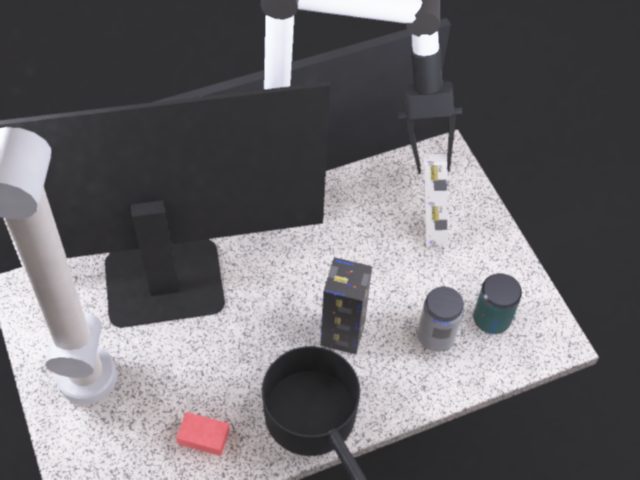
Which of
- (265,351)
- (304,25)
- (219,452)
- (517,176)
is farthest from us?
(304,25)

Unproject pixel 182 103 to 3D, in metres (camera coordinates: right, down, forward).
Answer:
(-0.207, -0.205, 1.490)

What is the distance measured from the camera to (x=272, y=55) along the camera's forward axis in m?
1.598

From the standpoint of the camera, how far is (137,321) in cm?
186.0

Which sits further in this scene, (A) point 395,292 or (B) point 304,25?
(B) point 304,25

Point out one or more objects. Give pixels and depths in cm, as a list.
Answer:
- box (345, 305): 170.1 cm
- jar (440, 318): 174.6 cm

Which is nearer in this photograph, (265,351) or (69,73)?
(265,351)

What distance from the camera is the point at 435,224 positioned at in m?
1.917

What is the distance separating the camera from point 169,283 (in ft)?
6.111

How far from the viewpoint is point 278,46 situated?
1578 millimetres

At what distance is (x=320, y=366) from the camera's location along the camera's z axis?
1.800 meters

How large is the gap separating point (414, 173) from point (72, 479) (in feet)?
2.993

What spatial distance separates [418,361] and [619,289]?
1.368m

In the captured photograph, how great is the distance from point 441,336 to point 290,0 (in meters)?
0.672

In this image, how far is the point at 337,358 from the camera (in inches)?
68.82

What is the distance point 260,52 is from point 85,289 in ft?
5.813

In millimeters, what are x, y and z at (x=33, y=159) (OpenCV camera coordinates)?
(-365, -103, 1264)

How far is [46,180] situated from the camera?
5.200 feet
